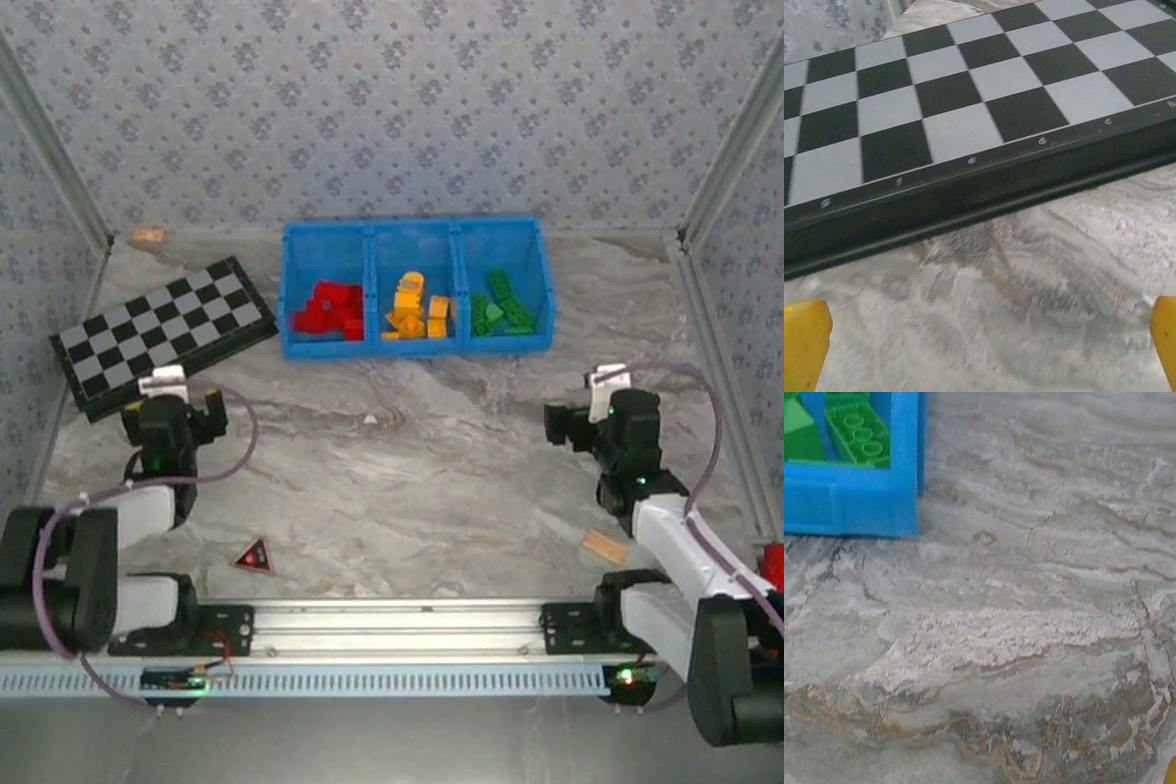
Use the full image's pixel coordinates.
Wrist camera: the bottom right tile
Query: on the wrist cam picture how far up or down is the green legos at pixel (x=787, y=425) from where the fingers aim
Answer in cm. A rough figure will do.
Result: 8 centimeters up
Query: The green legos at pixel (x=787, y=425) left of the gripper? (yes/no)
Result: Yes
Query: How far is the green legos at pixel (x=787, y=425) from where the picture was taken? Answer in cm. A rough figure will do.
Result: 25 centimeters
